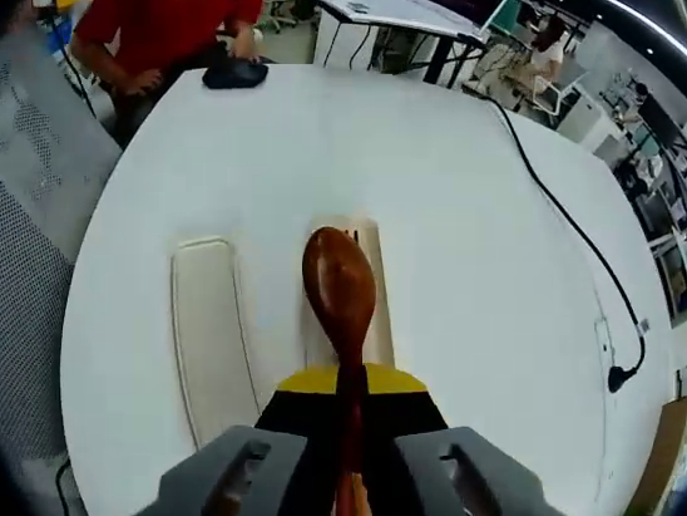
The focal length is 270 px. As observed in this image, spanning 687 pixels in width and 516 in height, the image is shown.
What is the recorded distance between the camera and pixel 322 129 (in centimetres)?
27.0

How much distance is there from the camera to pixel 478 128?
342mm

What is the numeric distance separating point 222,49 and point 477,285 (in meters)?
0.859

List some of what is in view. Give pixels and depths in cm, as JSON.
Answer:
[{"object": "cutlery case", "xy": [384, 318], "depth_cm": 17.1}, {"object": "counter", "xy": [470, 230], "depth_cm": 23.9}]

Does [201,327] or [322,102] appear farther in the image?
[322,102]

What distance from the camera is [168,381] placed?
5.44 inches

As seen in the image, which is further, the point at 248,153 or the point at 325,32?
the point at 325,32

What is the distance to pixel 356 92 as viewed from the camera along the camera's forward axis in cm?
32.4

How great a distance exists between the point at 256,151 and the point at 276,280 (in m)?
0.140

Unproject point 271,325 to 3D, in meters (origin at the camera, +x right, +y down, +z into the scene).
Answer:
(-0.049, 0.046, 0.171)

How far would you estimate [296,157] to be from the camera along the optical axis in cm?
24.4

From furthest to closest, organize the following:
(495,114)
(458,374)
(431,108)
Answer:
(495,114)
(431,108)
(458,374)

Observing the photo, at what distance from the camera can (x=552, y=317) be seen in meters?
0.210

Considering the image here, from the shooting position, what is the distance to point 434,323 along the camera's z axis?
0.624 ft

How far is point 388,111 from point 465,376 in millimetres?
320

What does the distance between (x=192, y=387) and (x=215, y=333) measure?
0.139 feet

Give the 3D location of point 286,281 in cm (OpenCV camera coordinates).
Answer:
(-4.1, 1.7, 18.7)

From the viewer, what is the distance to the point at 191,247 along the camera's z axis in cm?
18.5
